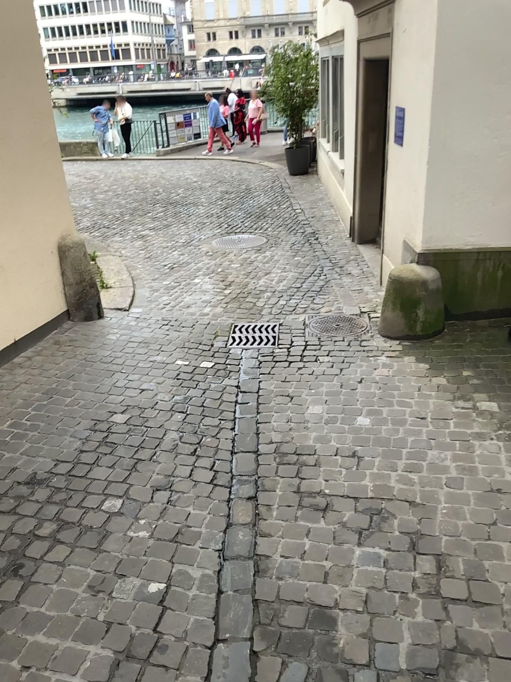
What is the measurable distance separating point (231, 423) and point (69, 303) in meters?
2.10

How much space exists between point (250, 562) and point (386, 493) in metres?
0.68

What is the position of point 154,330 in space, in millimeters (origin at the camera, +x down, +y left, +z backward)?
(-25, 786, -4453)

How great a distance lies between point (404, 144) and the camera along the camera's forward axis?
14.7 feet

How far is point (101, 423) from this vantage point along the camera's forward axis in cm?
311

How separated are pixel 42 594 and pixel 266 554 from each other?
32.2 inches

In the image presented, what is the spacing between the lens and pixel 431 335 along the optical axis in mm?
4016

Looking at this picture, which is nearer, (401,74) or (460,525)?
(460,525)

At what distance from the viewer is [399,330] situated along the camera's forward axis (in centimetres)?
407

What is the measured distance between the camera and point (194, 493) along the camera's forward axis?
2549 mm

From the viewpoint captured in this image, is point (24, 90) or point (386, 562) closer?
point (386, 562)

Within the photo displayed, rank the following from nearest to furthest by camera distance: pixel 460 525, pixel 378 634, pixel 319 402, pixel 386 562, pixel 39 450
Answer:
pixel 378 634 < pixel 386 562 < pixel 460 525 < pixel 39 450 < pixel 319 402

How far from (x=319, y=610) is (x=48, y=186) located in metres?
3.50

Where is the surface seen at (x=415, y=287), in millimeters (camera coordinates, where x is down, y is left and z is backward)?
(-323, -1135, -4000)

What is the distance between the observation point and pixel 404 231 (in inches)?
181

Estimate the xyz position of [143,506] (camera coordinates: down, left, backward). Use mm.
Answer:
(747, 479, -2455)

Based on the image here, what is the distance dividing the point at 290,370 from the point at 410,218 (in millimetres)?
1708

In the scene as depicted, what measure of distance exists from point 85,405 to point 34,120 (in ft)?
6.78

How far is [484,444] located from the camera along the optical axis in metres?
2.72

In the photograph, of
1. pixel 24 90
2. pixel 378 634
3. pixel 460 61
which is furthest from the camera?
pixel 24 90

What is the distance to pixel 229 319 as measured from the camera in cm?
467

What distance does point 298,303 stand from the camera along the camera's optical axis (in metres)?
4.98

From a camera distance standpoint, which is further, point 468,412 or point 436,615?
point 468,412
